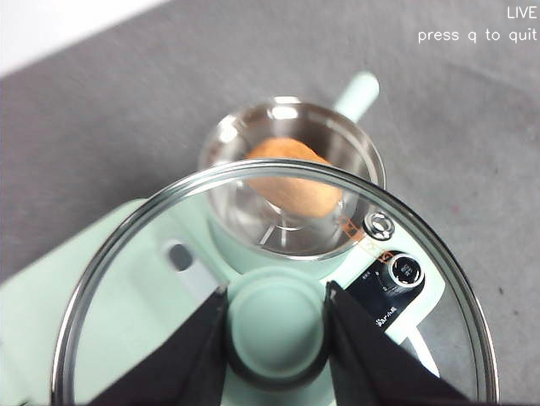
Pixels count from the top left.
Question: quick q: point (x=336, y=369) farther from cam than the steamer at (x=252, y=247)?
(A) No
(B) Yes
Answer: (A) No

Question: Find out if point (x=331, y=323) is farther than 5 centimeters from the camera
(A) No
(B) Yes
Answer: (B) Yes

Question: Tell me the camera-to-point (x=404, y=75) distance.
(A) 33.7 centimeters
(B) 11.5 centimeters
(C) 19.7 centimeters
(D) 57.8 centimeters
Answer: (D) 57.8 centimeters

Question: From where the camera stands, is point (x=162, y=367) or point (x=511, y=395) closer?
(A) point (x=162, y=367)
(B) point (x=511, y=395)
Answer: (A) point (x=162, y=367)

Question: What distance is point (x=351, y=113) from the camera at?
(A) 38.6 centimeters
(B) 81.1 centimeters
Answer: (A) 38.6 centimeters

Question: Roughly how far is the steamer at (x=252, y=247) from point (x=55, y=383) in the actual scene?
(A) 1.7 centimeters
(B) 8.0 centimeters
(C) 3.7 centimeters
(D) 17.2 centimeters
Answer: (D) 17.2 centimeters

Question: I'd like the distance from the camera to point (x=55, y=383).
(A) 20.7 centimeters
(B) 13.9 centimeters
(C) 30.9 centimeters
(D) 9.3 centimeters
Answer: (B) 13.9 centimeters

